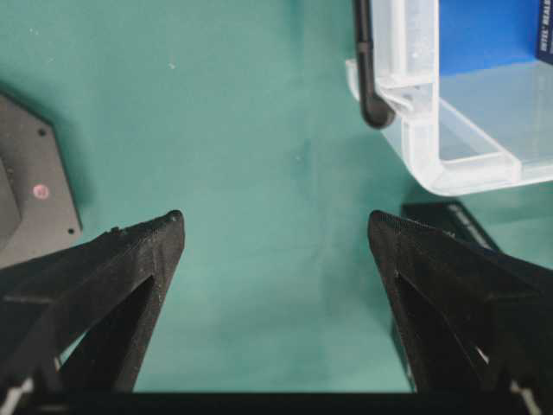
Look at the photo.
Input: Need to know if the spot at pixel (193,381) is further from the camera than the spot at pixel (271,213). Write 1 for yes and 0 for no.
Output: 1
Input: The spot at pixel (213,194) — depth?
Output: The depth is 16.8 in.
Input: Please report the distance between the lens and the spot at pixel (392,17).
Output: Around 9.1 in.
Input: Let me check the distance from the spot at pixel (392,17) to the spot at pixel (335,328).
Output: Looks like 12.9 in.
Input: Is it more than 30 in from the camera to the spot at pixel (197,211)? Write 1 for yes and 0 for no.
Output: 0
